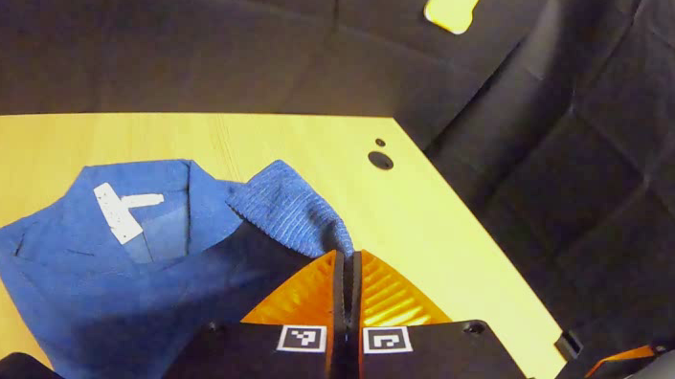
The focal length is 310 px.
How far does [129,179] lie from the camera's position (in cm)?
33.3

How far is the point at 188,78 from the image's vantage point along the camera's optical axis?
1.252ft

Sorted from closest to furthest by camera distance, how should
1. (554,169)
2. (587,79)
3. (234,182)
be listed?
(234,182) → (587,79) → (554,169)

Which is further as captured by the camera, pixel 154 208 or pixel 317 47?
pixel 317 47

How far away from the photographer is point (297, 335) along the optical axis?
82 mm

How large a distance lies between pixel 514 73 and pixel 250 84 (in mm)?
676

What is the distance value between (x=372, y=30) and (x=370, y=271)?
44.2 cm

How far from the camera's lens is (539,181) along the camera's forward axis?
783mm

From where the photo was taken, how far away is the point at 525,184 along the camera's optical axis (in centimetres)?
82.7

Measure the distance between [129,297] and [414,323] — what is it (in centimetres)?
31.5

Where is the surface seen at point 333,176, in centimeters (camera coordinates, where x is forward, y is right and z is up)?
(50.9, -0.6, 2.4)

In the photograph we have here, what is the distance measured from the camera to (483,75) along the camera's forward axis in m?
0.645

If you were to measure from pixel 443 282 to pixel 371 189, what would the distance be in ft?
0.708

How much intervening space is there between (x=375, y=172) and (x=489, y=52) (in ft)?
1.382

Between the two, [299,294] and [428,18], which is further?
[428,18]

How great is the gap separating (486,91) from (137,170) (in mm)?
833

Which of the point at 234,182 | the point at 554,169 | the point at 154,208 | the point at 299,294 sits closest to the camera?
the point at 299,294

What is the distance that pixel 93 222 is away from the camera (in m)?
0.283

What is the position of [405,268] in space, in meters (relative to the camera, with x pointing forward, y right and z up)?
(0.431, 0.098, -0.134)

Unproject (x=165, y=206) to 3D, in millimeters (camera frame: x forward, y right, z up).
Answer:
(342, -215, -30)

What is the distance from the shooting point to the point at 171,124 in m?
0.426

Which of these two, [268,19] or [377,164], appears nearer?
[268,19]

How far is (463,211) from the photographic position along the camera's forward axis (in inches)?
22.59
